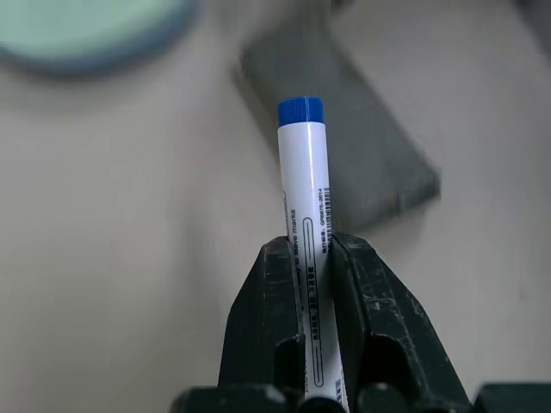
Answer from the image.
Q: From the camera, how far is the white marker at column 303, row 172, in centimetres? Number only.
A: 9.5
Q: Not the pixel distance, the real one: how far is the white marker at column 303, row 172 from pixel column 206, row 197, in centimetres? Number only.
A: 10.4
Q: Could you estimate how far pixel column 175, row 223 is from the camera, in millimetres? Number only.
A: 184
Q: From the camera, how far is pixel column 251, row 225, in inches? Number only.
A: 7.1
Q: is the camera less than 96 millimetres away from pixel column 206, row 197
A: no
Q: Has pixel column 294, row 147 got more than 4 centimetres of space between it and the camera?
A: yes
